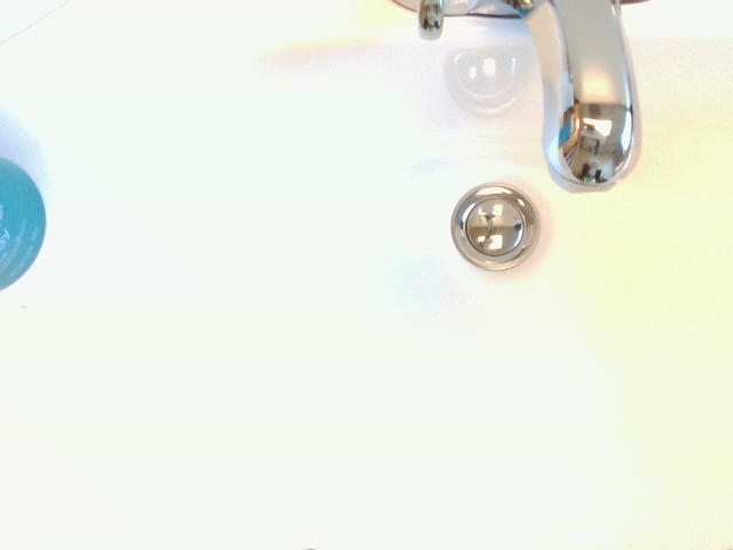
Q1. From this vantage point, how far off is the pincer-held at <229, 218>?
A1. I can't spot any pincer-held.

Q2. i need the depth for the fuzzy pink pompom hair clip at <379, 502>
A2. I don't see the fuzzy pink pompom hair clip anywhere in the frame.

Q3. How far off is the drain at <496, 227> from whoever took this picture?
A3. 0.446 m or so.

Q4. Along the viewing direction, how far away is pixel <207, 285>?
A4. It's about 0.451 m away.

Q5. Pixel <48, 482> from pixel <425, 427>, distance?
A5. I get 0.243 m.

